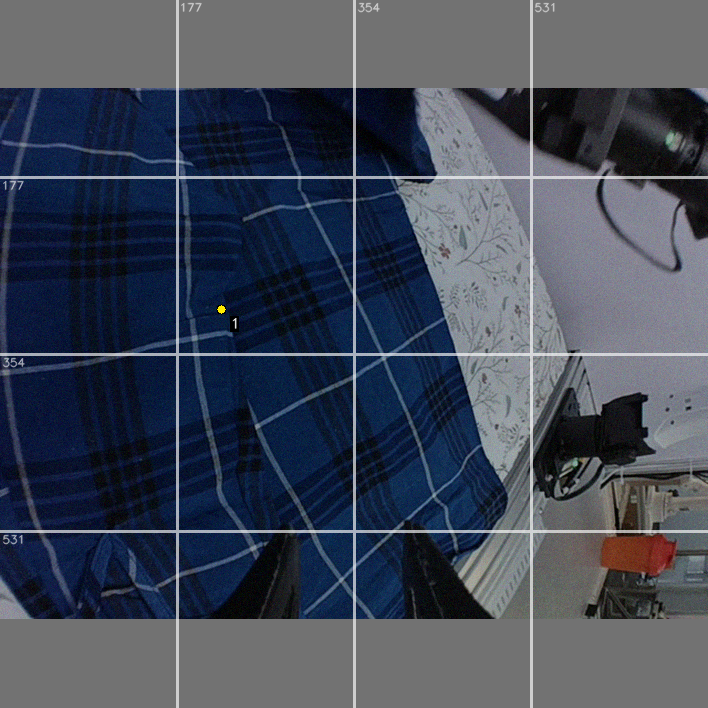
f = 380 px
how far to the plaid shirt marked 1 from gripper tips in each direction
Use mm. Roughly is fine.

left 75, up 18, forward 133

